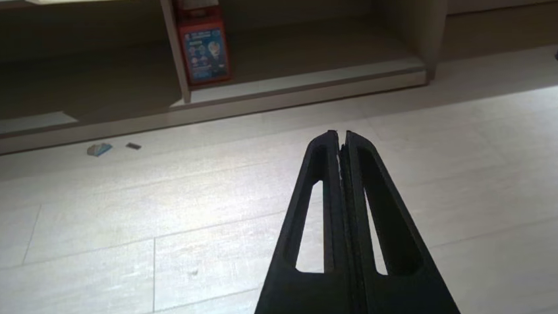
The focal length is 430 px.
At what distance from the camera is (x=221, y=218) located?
3.389 feet

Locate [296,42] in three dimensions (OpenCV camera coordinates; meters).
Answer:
(0.070, -0.422, 1.586)

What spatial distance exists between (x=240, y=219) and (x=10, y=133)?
72.8 centimetres

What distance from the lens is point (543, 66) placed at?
1.502 metres

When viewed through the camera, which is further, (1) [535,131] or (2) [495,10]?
(2) [495,10]

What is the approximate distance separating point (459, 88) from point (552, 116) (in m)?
0.295

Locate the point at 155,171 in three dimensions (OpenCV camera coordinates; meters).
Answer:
(-0.330, 0.039, 1.182)

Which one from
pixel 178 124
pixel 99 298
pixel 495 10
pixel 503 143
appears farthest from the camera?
pixel 495 10

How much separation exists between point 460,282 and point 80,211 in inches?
35.17

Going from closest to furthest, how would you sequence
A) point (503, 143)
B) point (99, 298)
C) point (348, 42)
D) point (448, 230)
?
point (99, 298) < point (448, 230) < point (503, 143) < point (348, 42)

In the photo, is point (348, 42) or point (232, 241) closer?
point (232, 241)

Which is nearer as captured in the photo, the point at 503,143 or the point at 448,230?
the point at 448,230

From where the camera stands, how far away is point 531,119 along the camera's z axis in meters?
1.266

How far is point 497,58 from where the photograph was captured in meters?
1.563

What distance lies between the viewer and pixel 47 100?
136.2cm

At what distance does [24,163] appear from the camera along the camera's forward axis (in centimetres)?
124.8

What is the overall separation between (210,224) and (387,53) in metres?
0.885

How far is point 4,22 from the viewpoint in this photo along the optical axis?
4.948 ft

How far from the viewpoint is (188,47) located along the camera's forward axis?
131.0 centimetres

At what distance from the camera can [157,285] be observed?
89.4 centimetres

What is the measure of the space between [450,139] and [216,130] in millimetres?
693

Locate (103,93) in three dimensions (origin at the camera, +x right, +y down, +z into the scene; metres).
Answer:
(-0.548, -0.201, 1.381)

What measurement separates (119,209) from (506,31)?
1.633m
